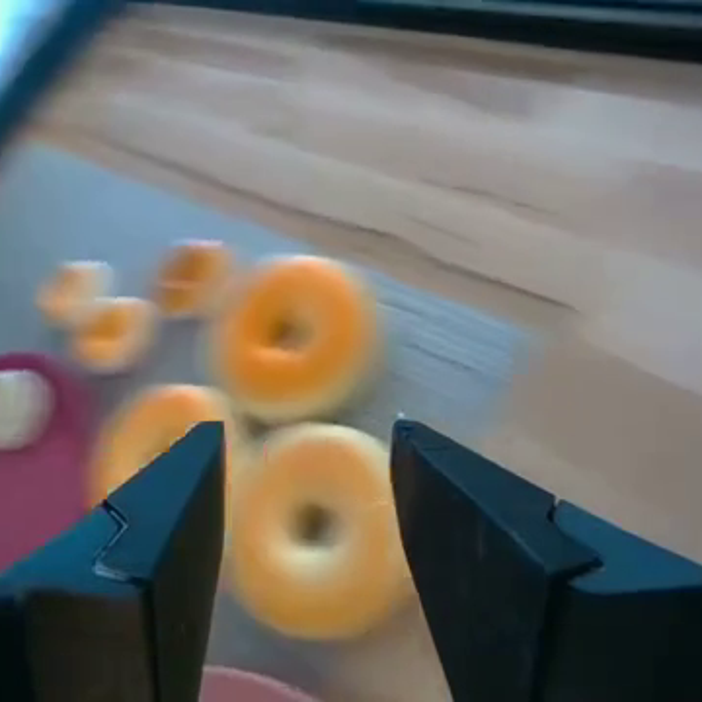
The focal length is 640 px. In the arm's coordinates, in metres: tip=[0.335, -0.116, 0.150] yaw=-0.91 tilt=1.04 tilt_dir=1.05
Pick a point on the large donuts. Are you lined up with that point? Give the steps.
Large donuts: pixel (291, 338)
Where the gripper would land if it went straight down: (533, 604)
Error right in the image ≈ -0.075 m
Error up in the image ≈ 0.120 m
Image right, in the arm's axes = (cos(yaw), sin(yaw)) = (cos(-0.91), sin(-0.91)) = (0.614, -0.790)
Image up, in the arm's axes = (-sin(yaw), cos(yaw)) = (0.790, 0.614)
Move = error right × image right + error up × image up = -0.075 × (0.614, -0.790) + 0.120 × (0.790, 0.614) = (0.049, 0.133) m
New position = tip + move = (0.335, -0.116) + (0.049, 0.133) = (0.384, 0.017) m
Distance to move = √(0.049² + 0.133²) = 0.142 m
Lined up (within 0.02 m)? 0.142 ≥ 0.02, so no
